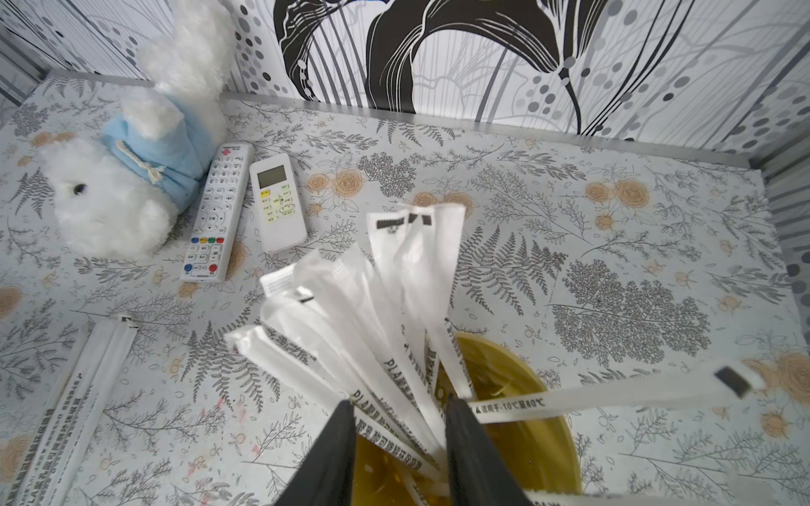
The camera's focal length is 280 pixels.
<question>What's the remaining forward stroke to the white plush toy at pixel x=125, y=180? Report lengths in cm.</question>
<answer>23</answer>
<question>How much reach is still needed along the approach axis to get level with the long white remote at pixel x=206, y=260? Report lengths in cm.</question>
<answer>23</answer>
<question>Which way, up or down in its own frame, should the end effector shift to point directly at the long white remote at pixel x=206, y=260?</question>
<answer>down</answer>
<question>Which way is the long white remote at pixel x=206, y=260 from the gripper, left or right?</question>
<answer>left</answer>
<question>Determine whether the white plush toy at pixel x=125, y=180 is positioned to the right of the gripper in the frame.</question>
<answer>No.</answer>
